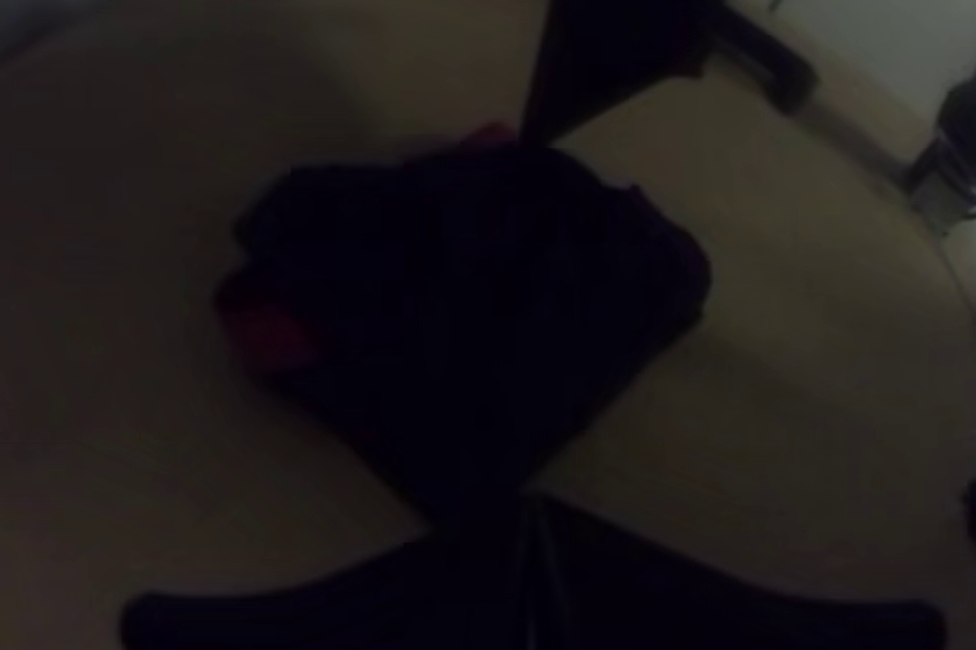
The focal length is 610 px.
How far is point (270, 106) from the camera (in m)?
0.318
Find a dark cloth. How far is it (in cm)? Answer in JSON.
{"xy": [494, 228], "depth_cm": 29.0}
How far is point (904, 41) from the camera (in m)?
0.841
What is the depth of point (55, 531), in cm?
17.1
